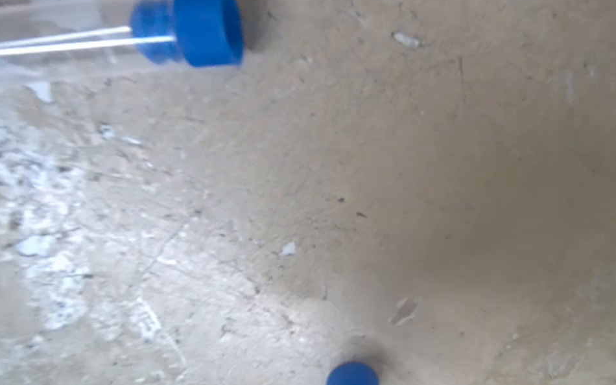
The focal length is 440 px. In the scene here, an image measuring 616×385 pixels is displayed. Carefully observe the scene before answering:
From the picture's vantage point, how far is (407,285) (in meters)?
0.123

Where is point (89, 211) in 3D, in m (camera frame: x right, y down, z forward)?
(-0.055, 0.005, 0.122)

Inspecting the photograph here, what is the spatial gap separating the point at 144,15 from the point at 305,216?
56mm

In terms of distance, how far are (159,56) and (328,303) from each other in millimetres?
73

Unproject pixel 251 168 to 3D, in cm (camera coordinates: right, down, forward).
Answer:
(-1.4, -0.6, 11.6)

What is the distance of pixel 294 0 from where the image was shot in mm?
105

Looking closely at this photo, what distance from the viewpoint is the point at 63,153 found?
11.8cm

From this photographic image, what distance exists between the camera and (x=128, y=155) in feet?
0.385

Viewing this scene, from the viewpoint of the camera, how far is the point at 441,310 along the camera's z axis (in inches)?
4.90

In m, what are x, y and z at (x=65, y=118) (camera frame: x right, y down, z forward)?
(-0.058, -0.017, 0.116)

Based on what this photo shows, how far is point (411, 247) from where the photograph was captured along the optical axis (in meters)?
0.120

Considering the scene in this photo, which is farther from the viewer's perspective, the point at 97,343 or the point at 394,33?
the point at 97,343

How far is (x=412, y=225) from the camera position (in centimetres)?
11.8

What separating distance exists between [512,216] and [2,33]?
132 millimetres

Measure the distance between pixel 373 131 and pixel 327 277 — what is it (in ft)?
0.133

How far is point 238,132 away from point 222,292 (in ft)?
0.139

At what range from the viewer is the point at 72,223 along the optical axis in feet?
0.403

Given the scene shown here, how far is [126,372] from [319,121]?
89 mm

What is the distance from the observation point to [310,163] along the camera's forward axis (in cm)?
11.5

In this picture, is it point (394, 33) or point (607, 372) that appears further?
point (607, 372)
